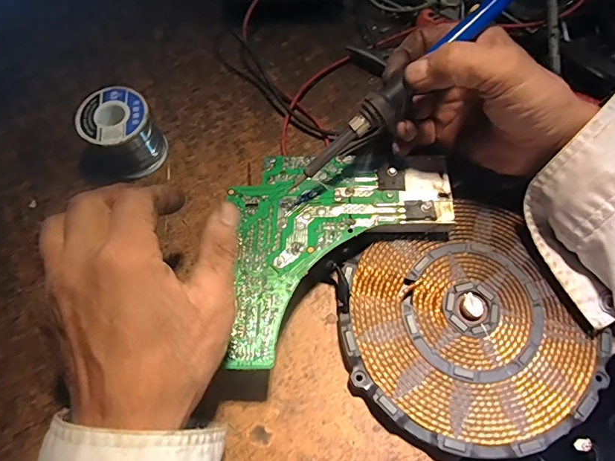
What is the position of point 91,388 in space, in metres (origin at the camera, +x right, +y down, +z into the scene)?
(-0.104, 0.076, 0.209)

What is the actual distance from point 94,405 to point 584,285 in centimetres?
30.7

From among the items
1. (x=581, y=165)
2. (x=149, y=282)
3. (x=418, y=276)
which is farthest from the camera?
(x=418, y=276)

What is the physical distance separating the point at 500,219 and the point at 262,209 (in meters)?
0.180

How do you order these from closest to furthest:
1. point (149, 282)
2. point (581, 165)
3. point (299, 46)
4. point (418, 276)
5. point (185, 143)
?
point (149, 282)
point (581, 165)
point (418, 276)
point (185, 143)
point (299, 46)

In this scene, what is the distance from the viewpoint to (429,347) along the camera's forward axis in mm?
291

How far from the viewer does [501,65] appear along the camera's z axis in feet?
0.798

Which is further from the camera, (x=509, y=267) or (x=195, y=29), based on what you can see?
(x=195, y=29)

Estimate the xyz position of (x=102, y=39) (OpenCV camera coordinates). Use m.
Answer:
(-0.197, -0.184, 0.419)

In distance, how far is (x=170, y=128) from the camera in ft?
1.242

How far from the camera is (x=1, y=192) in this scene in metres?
0.355

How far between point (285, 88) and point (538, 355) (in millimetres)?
292

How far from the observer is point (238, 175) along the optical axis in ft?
1.181

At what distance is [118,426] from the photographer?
0.658 ft

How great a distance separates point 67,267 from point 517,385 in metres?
0.282

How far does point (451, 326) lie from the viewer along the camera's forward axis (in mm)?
297

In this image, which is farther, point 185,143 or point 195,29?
point 195,29

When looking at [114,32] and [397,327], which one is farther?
[114,32]

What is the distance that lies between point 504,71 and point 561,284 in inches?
5.95

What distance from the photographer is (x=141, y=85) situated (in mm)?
400

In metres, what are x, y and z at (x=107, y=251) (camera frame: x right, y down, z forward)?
(-0.096, 0.010, 0.208)

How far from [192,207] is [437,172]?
0.195m

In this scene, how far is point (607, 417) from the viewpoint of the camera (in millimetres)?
992
